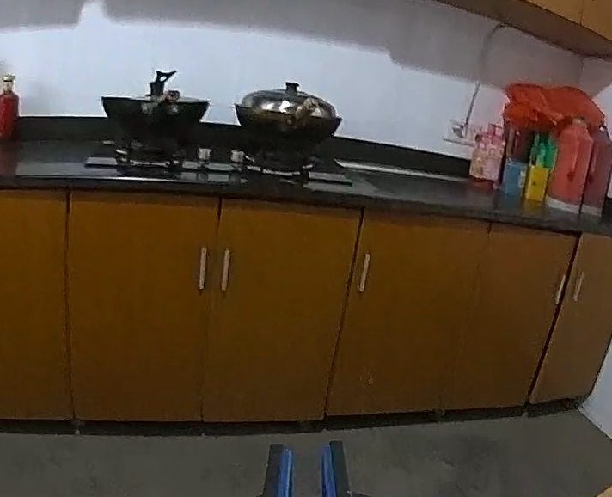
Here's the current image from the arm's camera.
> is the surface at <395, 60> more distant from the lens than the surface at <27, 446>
Yep.
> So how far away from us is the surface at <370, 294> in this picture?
It's 1.50 metres away.
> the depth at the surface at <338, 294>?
I'd say 1.47 metres.
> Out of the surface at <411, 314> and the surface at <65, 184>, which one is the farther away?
That would be the surface at <411, 314>.
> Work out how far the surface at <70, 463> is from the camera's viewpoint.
About 1.28 metres.
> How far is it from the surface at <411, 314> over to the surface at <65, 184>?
Straight line: 1.03 metres.
